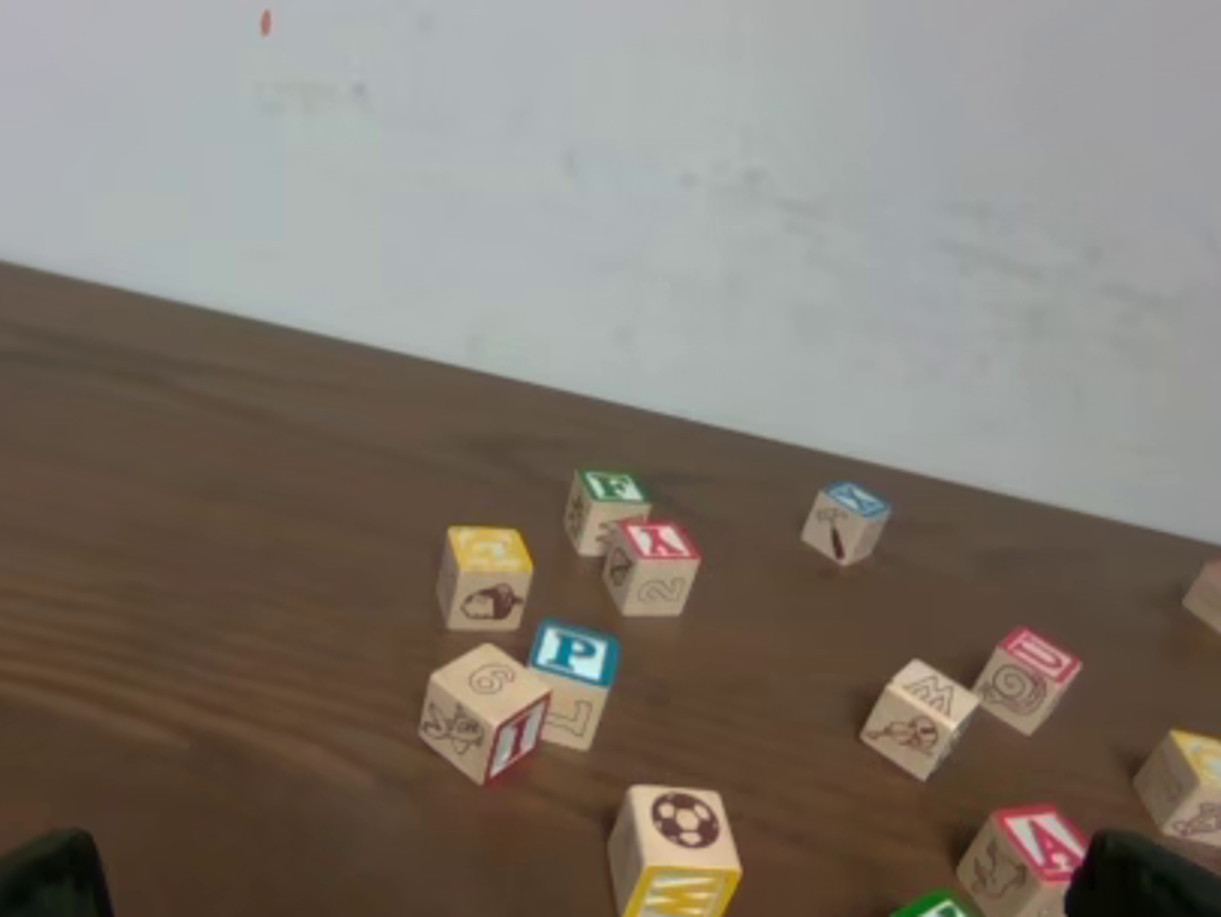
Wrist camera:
Is the pale yellow-faced cube near (918, 720) too wide for a parallel gripper with a 48 mm stroke? Write 1 for yes and 0 for no.
=> 0
From the camera's view, to reach the blue-lettered cube near (578, 656), which way must the pale yellow-faced cube near (918, 720) travel horizontally?
=> left
